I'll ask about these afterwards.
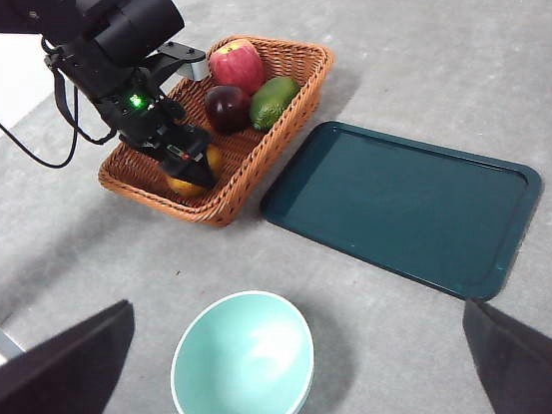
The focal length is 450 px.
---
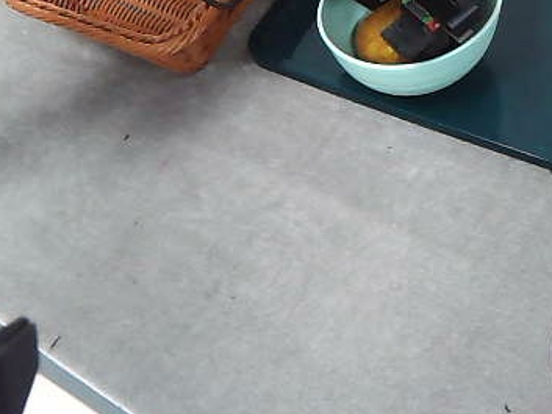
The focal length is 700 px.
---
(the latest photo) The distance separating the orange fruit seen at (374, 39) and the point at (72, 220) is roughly 24.3 cm.
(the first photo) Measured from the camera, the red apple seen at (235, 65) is 58.5 cm away.
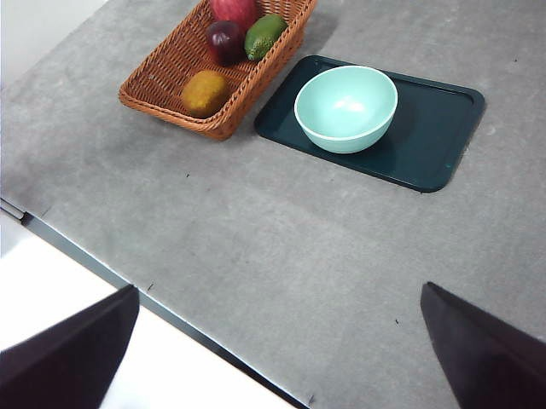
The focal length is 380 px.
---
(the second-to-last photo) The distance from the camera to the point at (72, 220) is 49.7 cm.
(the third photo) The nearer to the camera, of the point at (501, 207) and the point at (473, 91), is the point at (501, 207).
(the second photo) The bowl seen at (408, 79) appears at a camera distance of 43.8 cm.
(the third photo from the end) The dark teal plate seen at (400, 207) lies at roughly 46.5 cm from the camera.
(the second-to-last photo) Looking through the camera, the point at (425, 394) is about 38.5 cm away.
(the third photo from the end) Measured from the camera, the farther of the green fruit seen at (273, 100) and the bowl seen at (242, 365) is the green fruit.
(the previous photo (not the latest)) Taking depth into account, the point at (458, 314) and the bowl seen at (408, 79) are 14.8 cm apart.
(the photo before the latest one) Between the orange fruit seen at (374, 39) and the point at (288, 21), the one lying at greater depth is the point at (288, 21).
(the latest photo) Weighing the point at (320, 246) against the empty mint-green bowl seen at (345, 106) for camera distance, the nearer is the point at (320, 246).
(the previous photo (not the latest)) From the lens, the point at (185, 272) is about 45.6 cm away.
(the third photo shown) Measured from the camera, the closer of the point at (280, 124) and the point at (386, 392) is the point at (386, 392).
